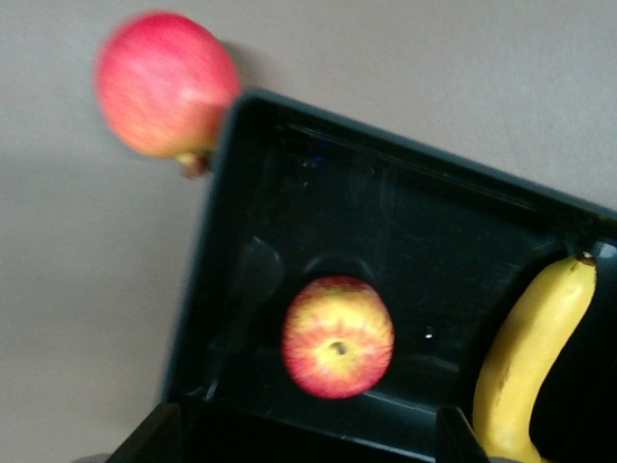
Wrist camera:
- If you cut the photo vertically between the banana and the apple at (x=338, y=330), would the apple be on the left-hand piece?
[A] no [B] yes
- B
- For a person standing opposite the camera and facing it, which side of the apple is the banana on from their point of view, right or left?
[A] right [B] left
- B
